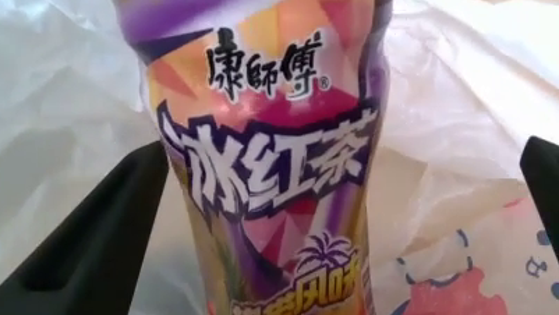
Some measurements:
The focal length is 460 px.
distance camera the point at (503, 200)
19.4 centimeters

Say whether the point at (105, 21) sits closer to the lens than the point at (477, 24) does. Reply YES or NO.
YES

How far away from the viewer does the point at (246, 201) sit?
10.7 centimeters

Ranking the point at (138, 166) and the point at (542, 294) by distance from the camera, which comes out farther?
the point at (542, 294)

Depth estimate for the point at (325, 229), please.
11.6 centimeters

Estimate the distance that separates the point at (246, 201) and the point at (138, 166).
2.7 centimeters

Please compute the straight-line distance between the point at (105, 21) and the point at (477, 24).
13.5 centimeters

